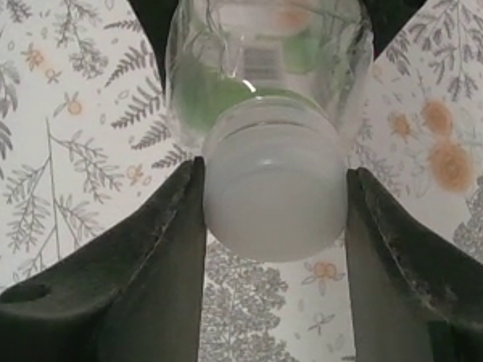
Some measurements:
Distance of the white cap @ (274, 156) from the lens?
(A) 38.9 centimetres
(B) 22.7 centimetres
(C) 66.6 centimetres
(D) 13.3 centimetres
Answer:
D
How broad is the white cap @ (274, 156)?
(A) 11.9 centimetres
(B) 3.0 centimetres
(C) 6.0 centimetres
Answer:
B
